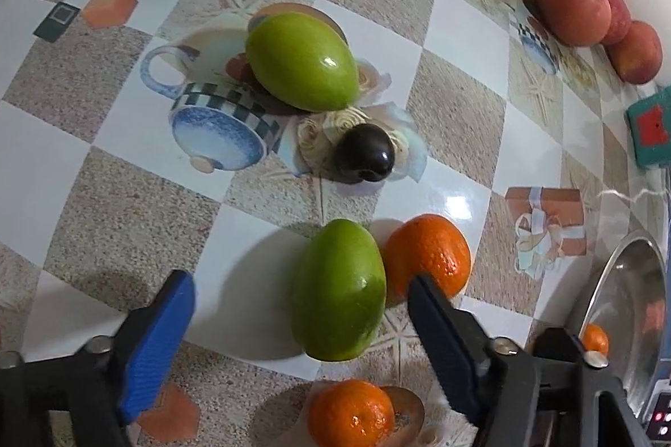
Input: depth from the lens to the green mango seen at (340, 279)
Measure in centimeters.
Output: Its depth is about 11.9 centimeters.
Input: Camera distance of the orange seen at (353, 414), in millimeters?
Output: Maybe 113 millimeters.
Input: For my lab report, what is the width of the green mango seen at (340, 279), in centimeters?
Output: Somewhere near 3.5 centimeters.
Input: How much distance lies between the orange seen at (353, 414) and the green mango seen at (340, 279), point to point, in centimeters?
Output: ~5.8 centimeters
